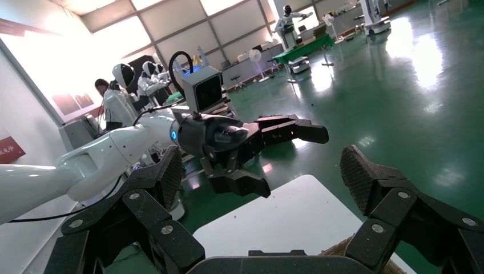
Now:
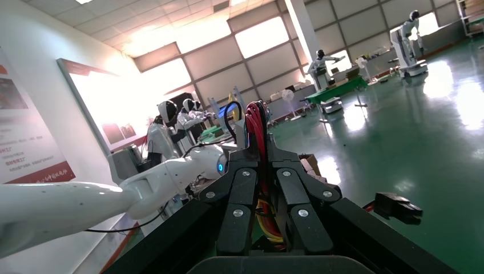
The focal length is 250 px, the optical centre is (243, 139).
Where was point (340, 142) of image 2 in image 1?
[308, 102]
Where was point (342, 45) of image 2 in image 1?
[309, 1]
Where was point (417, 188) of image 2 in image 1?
[378, 143]
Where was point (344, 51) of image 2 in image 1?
[311, 7]
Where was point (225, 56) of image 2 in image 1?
[186, 13]
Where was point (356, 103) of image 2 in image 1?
[323, 62]
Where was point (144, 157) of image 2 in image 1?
[102, 128]
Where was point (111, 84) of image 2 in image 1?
[55, 46]
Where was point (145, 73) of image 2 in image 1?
[97, 33]
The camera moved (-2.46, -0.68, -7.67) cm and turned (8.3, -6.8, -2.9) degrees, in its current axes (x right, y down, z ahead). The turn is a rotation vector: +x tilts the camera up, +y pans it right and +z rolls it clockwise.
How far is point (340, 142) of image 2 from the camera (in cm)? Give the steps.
In image 1: (308, 102)
Lens distortion: small
Without the rotation = (308, 102) rotated by (-8.3, 6.8, 2.9) degrees = (341, 142)
Shift in x = 341 - 340 = 1 px, too small to triangulate
Estimated depth: about 422.5 cm
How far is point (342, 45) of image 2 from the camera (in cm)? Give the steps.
In image 1: (309, 1)
Lens distortion: small
Without the rotation = (309, 1) rotated by (-8.3, 6.8, 2.9) degrees = (342, 45)
Shift in x = 342 - 342 = 0 px, too small to triangulate
Estimated depth: about 875.5 cm
